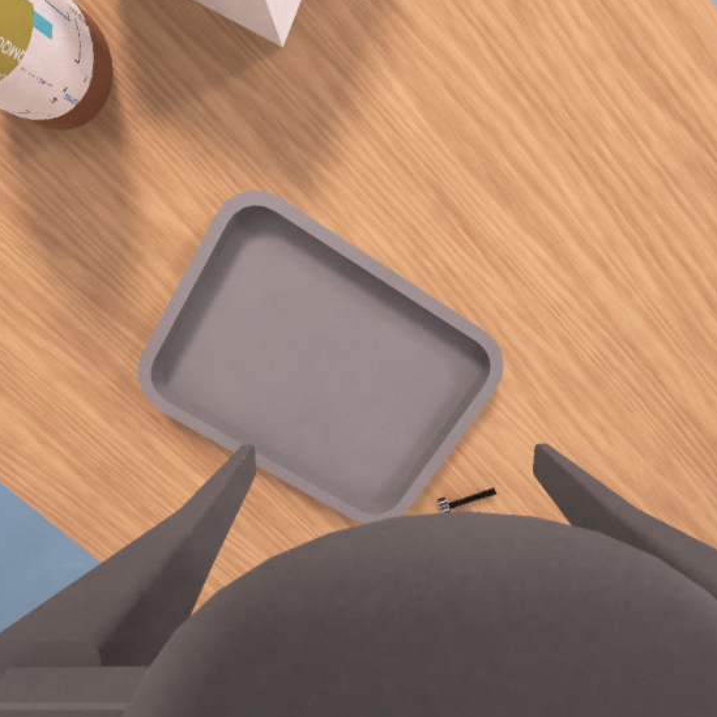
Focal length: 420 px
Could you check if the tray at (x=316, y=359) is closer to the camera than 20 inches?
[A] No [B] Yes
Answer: [B]
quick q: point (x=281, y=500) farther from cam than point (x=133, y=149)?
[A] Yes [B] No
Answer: [A]
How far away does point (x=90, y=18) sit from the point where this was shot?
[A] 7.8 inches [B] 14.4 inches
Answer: [A]
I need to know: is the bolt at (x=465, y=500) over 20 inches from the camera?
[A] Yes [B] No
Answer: [B]
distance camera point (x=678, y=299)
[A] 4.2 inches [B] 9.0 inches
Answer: [B]
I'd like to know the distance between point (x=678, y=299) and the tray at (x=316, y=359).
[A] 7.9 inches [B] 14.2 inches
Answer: [A]
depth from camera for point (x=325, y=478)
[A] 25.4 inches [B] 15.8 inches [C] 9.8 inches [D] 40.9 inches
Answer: [C]
